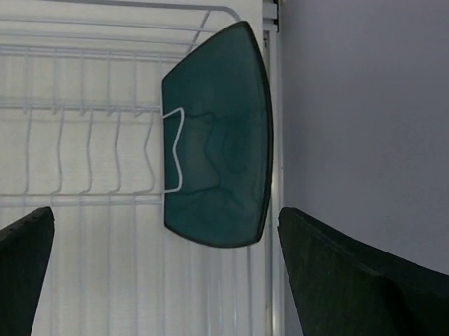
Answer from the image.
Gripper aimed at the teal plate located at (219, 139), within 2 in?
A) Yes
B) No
B)
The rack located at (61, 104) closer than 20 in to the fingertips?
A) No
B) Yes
B)
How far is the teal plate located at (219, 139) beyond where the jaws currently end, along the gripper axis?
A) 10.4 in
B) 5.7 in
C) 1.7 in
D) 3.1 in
B)
